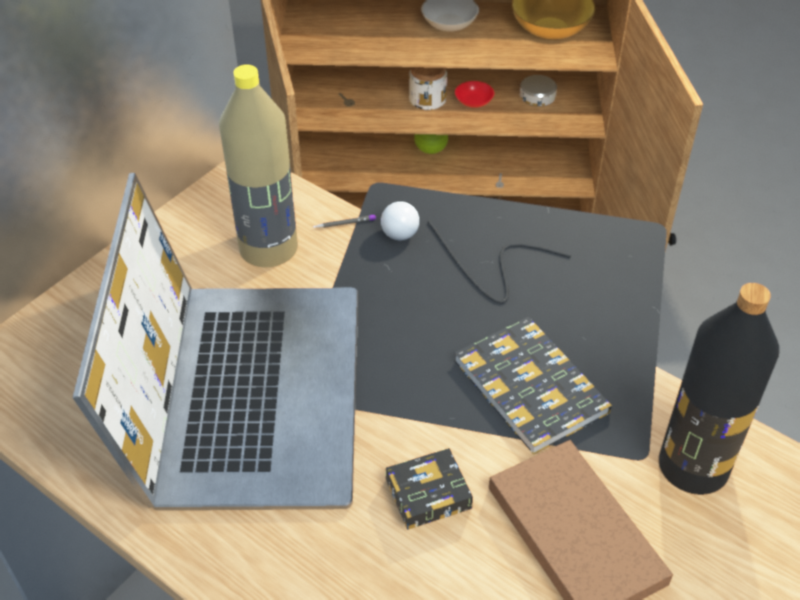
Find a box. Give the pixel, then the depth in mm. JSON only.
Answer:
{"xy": [428, 488], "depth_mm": 1256}

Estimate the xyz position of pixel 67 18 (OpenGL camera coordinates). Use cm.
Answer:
(-41.6, 35.2, -132.2)

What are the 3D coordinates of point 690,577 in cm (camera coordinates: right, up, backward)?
(33.2, -31.7, -120.8)

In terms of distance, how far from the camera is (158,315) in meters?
1.356

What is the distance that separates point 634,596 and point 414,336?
0.465 m

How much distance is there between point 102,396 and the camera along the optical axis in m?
1.156

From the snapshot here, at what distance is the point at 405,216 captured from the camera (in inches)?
60.75

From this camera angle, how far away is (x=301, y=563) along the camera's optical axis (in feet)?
4.006

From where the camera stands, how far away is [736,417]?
1167mm

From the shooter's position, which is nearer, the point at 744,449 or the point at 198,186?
the point at 744,449

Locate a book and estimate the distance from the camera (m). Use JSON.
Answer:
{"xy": [532, 384], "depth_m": 1.375}

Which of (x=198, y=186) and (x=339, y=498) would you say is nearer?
(x=339, y=498)

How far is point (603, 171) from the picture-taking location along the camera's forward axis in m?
2.459

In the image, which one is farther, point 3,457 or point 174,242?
point 174,242

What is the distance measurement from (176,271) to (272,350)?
17.3 cm

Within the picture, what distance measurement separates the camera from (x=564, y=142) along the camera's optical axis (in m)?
2.680

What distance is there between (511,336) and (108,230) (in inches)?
24.24

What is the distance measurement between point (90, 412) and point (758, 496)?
2.585 ft

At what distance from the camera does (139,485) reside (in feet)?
4.021
